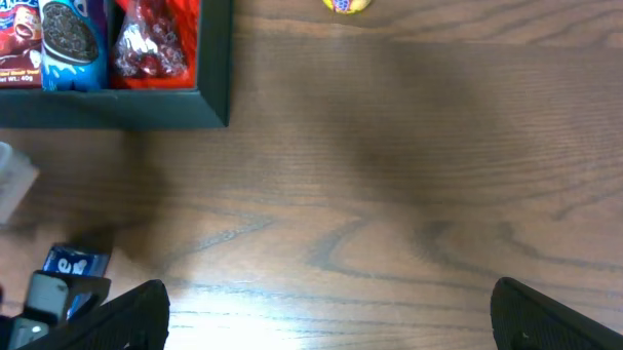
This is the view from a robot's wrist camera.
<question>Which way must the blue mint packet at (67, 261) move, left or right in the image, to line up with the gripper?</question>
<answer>right</answer>
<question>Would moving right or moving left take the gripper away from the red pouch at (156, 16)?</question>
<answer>right</answer>
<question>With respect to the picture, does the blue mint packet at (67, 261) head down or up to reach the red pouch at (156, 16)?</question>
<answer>up</answer>
